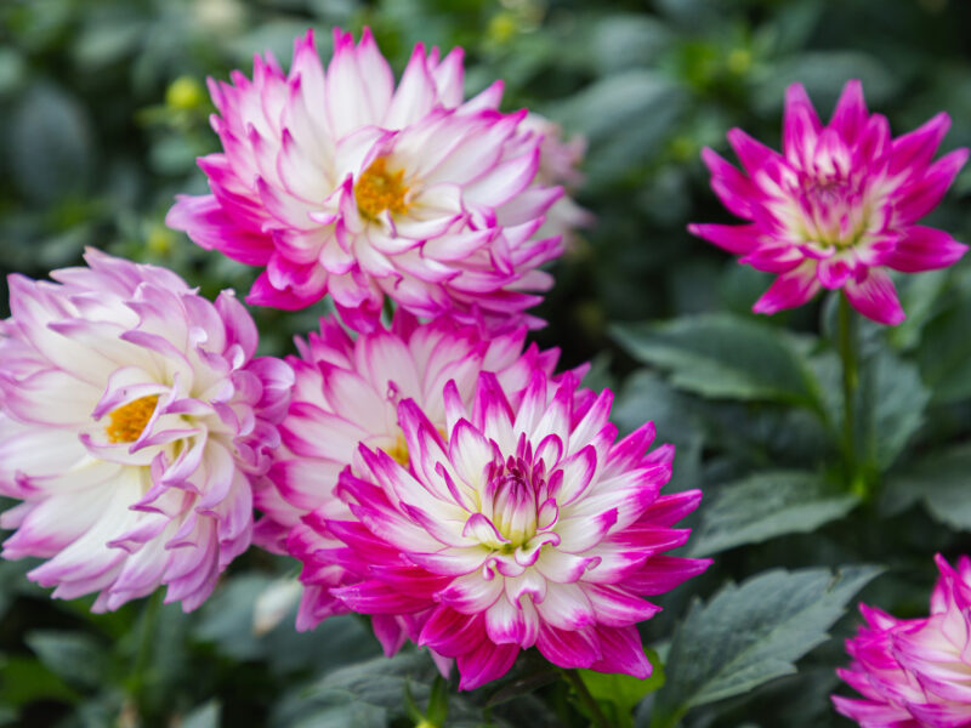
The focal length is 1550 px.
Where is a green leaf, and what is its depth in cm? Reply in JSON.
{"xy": [722, 358], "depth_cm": 44.9}
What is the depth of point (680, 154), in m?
0.56
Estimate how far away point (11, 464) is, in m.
0.32
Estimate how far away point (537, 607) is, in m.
0.30
